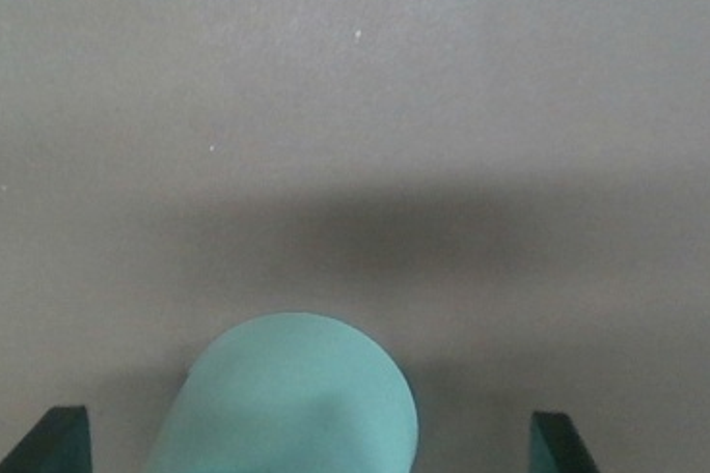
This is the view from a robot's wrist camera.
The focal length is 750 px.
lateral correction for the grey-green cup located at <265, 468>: left 10 mm
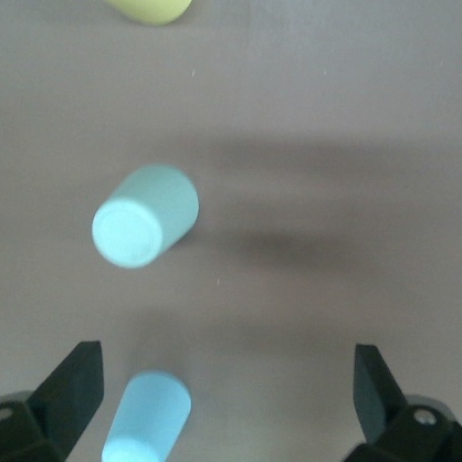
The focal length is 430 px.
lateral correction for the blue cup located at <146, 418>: left 98 mm
